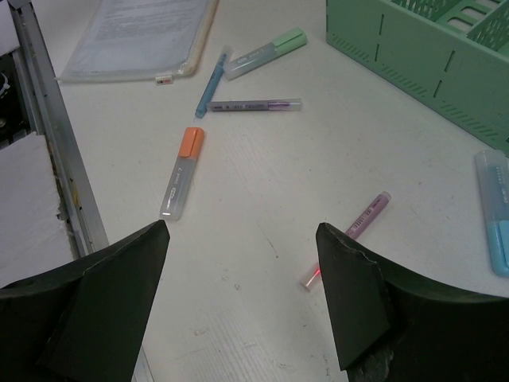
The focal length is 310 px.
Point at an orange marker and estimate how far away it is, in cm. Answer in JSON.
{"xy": [172, 207], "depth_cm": 34.6}
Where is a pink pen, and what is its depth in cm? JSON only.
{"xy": [382, 199], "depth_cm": 29.8}
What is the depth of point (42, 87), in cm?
50.2
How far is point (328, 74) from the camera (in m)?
0.39
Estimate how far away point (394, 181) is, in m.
0.31
